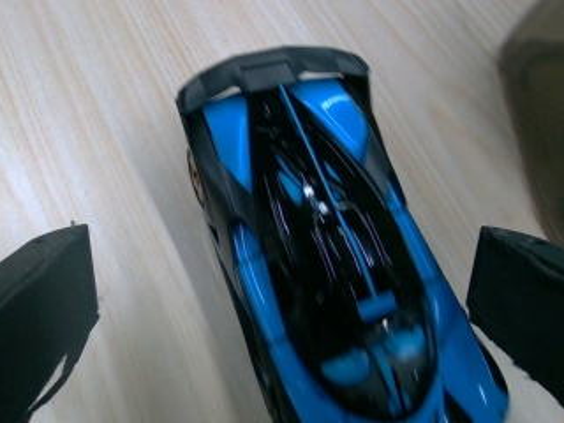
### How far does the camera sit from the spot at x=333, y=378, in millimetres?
97

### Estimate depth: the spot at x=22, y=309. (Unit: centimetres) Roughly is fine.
6

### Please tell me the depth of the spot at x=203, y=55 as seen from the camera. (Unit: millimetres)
165

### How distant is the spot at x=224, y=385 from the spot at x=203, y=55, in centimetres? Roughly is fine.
13

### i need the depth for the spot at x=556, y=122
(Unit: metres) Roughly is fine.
0.20

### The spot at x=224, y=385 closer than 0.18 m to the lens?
yes

